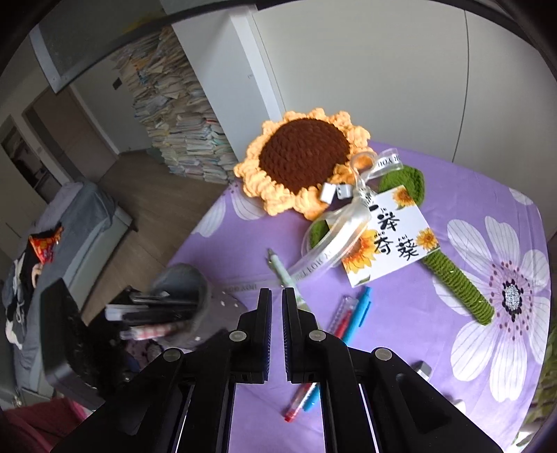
Of the two, the pale green pen at (282, 268) and the blue pen at (358, 309), the farther is the pale green pen.
Taking depth into account, the sunflower card at (386, 237) and the blue pen at (358, 309) are 0.082 meters apart.
Weighing the green stem at (456, 282) against the crocheted sunflower at (303, 156) for camera distance, the nearer is the green stem.
Of the red pen at (343, 324) and the table at (452, 194), the camera is closer to the red pen.
